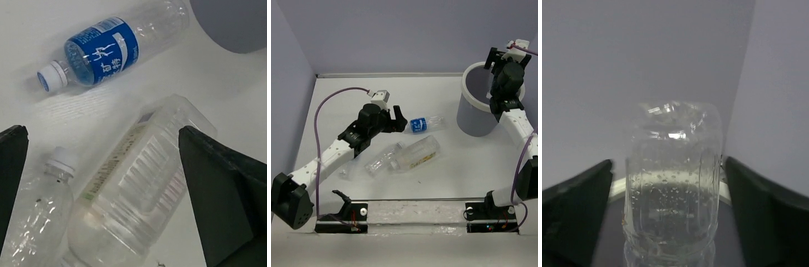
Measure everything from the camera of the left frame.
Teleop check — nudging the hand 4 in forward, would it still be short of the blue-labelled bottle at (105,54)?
Yes.
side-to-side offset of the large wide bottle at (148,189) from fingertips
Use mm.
40 right
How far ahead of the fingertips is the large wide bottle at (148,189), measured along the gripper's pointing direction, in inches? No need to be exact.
1
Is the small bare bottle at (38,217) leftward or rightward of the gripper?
left
